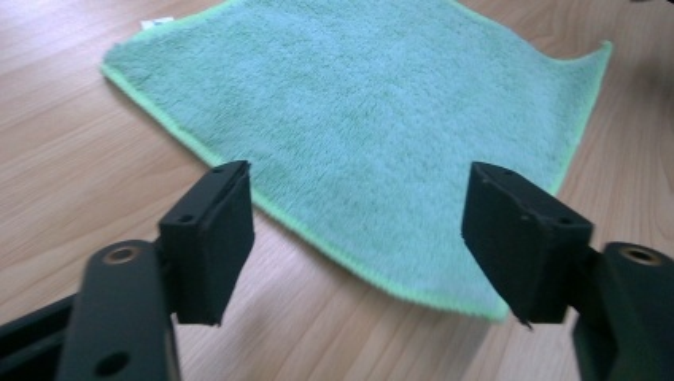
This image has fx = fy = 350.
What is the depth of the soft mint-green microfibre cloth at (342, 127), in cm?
20.7
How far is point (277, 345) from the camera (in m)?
0.139
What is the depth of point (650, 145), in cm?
24.5
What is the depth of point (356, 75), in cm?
22.8
